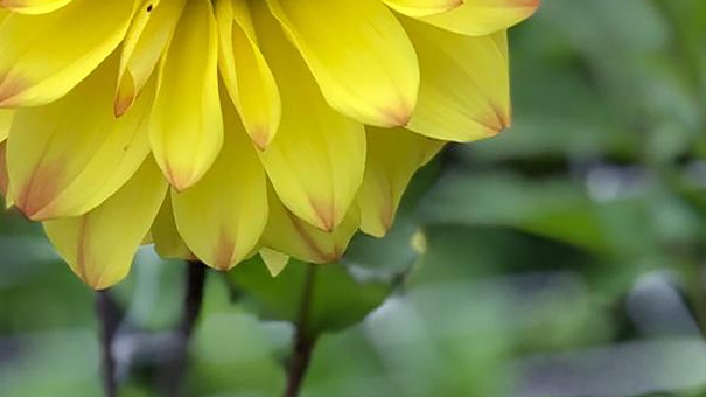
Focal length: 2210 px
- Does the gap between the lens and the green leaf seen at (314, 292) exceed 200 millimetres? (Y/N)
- Y
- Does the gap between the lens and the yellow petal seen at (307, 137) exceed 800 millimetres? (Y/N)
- N
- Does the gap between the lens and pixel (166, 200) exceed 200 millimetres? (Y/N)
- Y
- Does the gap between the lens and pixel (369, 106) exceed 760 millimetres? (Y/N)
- N
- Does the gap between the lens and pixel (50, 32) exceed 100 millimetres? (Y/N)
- Y
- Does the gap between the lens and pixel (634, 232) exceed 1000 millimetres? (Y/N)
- N
